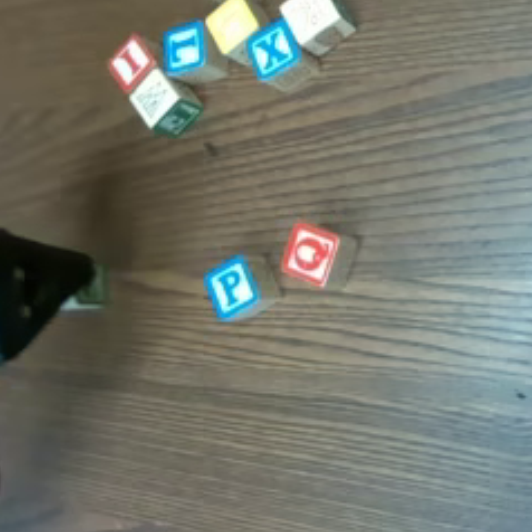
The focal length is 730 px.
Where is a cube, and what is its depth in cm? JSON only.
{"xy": [164, 103], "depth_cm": 46.7}
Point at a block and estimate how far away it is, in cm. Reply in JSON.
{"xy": [244, 291], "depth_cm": 42.5}
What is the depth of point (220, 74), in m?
0.48
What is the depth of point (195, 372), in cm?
46.6
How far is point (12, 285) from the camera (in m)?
0.37
